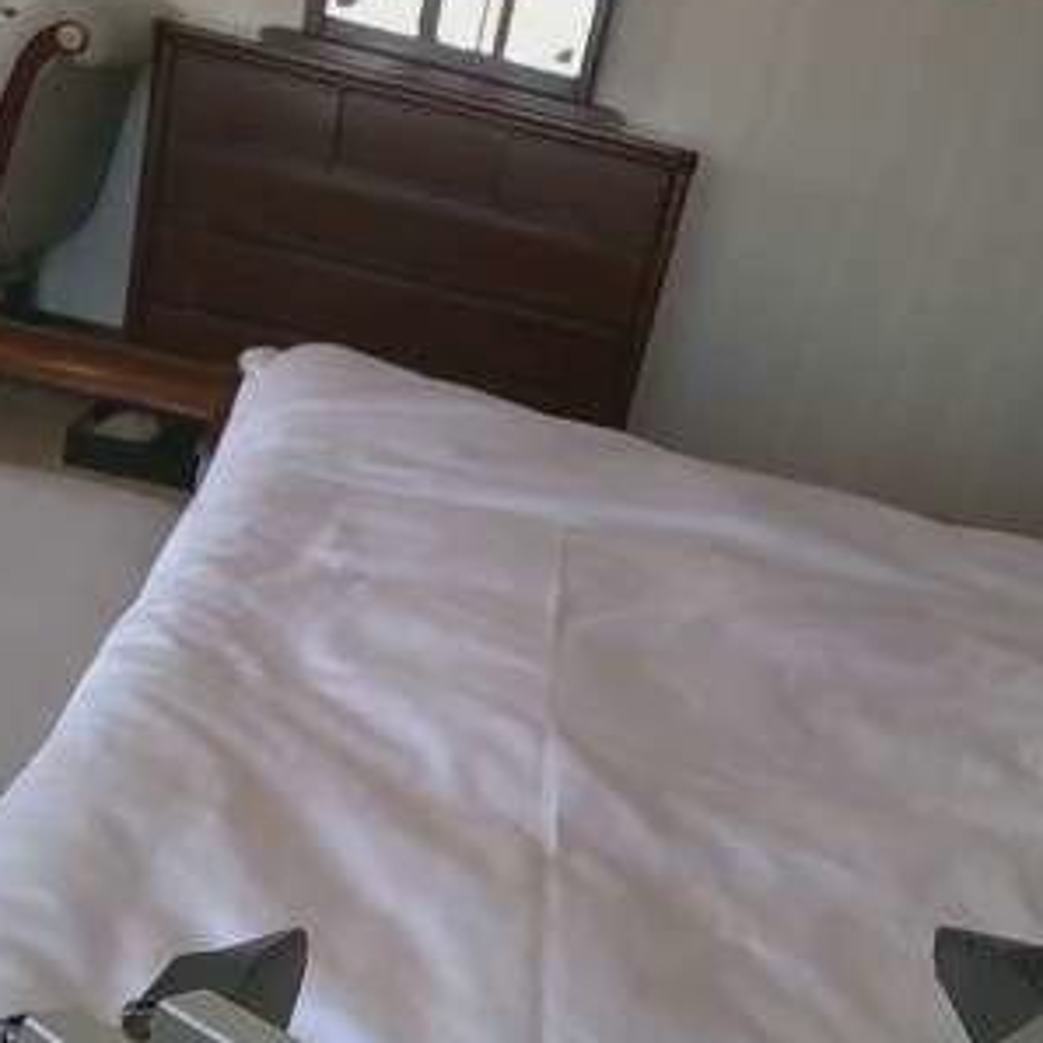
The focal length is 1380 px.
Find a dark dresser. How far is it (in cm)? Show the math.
Position in the image: (477, 236)
Edges: (145, 181), (667, 265)
Size in the image = sqrt((667 - 145)**2 + (265 - 181)**2) = 529 px
True size ~ 114.0 cm
Depth = focal length * true size / size in the image = 1380 * 114.0 / 529 = 297.4 cm
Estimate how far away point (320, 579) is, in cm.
107.9
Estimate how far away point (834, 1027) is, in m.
0.709
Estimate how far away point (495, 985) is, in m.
0.657
